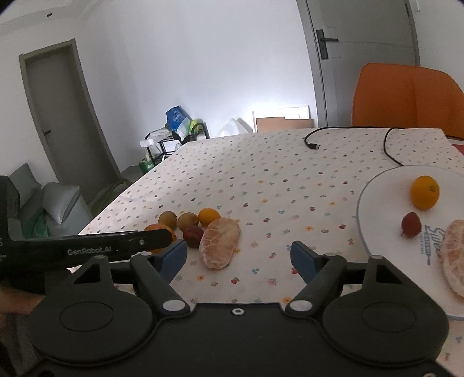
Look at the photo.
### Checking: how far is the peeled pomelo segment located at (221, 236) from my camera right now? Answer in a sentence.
I'd say 22.5 centimeters.

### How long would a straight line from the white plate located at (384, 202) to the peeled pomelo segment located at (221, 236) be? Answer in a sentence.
That's roughly 18.0 centimeters.

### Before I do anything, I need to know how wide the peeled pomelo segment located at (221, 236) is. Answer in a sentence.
I'd estimate 3.6 centimeters.

